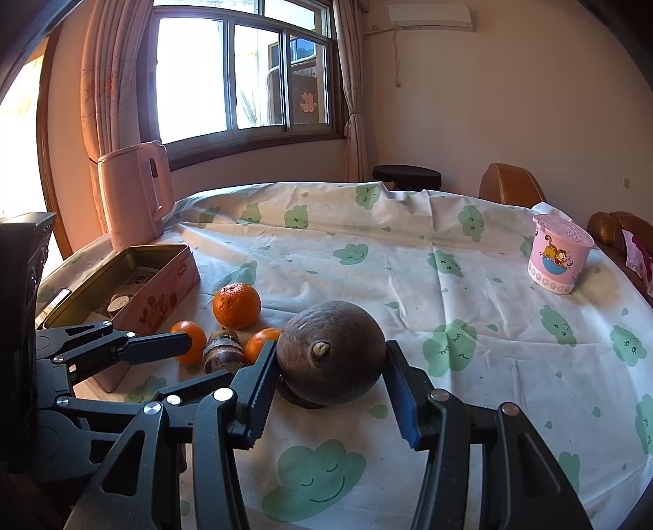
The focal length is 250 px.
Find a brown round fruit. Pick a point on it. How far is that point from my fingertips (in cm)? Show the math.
Where the fingertips would meet: pixel (331, 349), depth ≈ 12.9 cm
Brown round fruit: pixel (332, 346), depth ≈ 9.1 cm
Ahead = object depth - fingertip depth = 9.1 - 12.9 = -3.8 cm
Right of the fingertips ≈ 0.0 cm
Down from the fingertips ≈ -1.2 cm
Straight-line distance = √(ahead² + right² + down²) = √((-3.8)² + 0.0² + (-1.2)²) = 4.0 cm
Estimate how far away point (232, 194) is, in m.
0.450
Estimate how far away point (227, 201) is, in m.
0.447
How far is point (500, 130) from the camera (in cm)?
151.9
